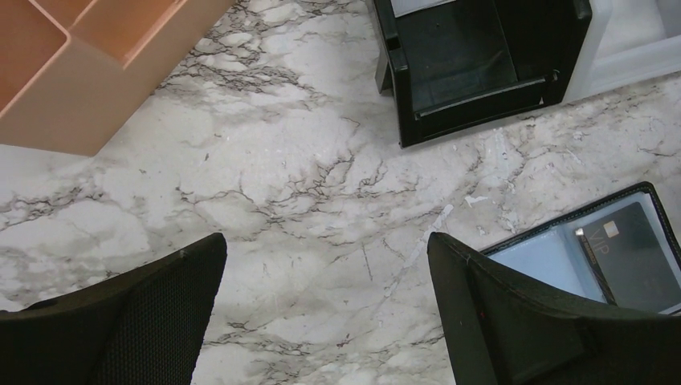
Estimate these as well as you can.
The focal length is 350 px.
Q: In the approach direction, what's the distance between the fingertips and the black VIP credit card, in cm? Answer in JSON.
A: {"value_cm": 6.0}
Q: Sideways move to line up with the black VIP credit card, please. (in cm) Answer in JSON. Count left as positive.
A: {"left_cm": -21.7}
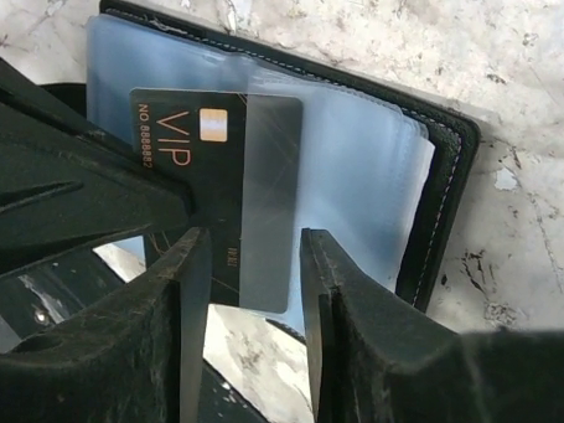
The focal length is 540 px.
Q: In the approach direction, what's the distance between the fingertips and the black credit card, in cm? Answer in JSON.
A: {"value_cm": 4.2}
Q: Sideways move to line up with the black credit card, please. (in cm) Answer in JSON. Count left as positive.
A: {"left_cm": 2.1}
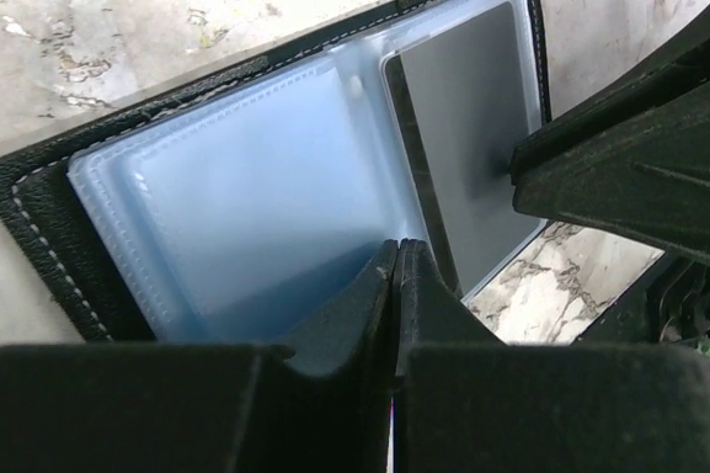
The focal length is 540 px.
Q: Sideways move to line up with the black wallet, please. (in cm) Answer in JSON. Use signs: + is left.
A: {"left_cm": 6.4}
